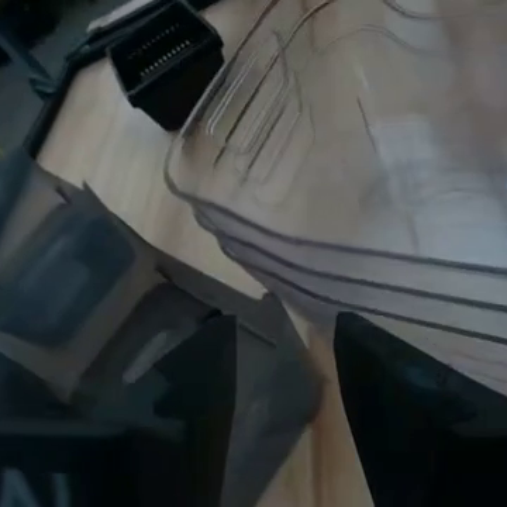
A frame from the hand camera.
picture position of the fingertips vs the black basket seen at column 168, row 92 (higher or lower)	Lower
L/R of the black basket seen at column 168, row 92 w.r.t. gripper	Left
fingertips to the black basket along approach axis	401 millimetres
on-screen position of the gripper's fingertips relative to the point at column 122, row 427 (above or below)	Above
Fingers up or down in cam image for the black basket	Up
